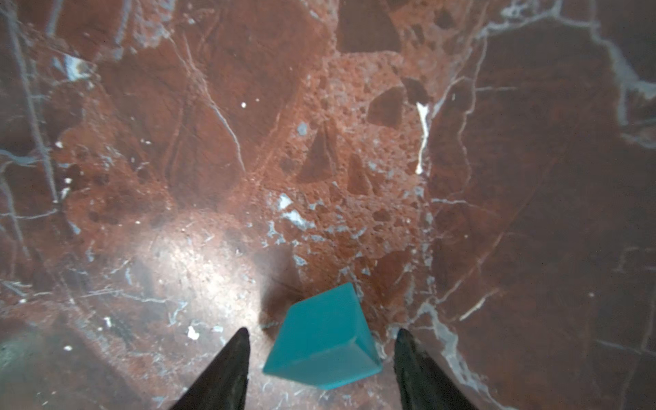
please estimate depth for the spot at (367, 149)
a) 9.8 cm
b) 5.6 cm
a
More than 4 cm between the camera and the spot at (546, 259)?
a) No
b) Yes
b
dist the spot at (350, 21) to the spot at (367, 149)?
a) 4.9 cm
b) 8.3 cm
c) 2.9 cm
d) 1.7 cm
a
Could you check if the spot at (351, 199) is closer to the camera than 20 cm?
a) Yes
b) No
a
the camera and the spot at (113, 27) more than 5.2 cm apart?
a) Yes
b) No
a
